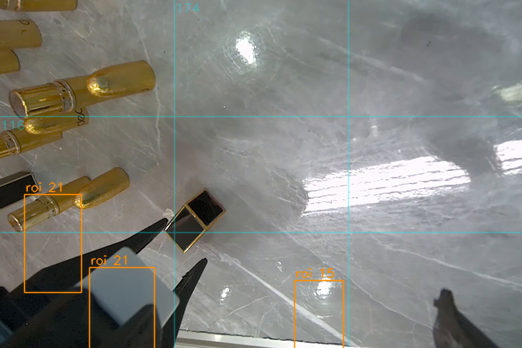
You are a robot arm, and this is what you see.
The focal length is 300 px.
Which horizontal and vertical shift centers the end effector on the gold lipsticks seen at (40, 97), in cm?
Slide 15.3cm to the left and 3.7cm up.
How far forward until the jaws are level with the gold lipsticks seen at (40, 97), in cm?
About 10.5cm, forward only.
